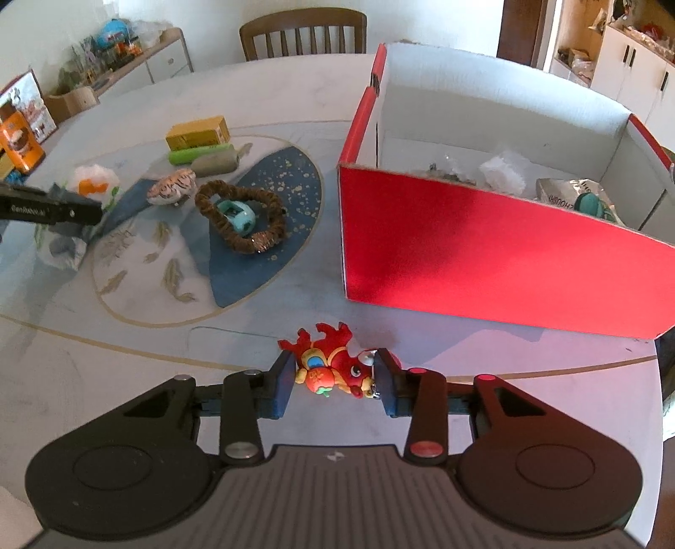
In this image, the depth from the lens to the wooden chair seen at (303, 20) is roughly 81.3 centimetres.
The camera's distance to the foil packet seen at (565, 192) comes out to 20.8 centimetres.
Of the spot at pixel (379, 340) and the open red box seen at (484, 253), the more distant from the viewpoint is the spot at pixel (379, 340).
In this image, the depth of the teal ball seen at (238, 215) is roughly 23.1 centimetres.
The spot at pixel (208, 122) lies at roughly 30.4 centimetres from the camera.
